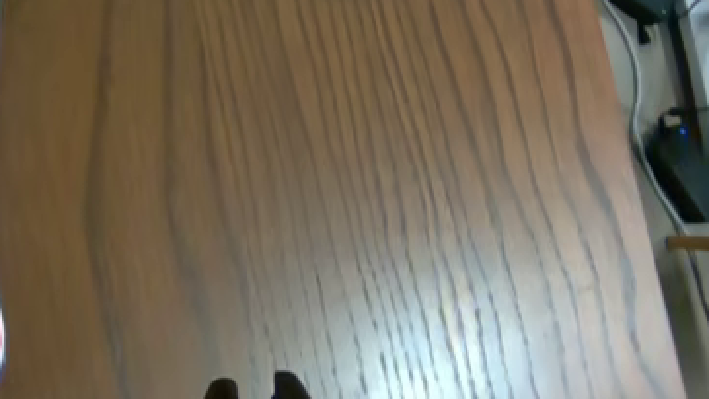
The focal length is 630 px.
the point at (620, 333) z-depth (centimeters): 26.8
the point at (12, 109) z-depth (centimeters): 18.3
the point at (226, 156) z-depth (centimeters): 21.0
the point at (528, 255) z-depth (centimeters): 25.6
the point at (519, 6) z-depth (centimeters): 27.0
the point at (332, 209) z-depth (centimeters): 22.4
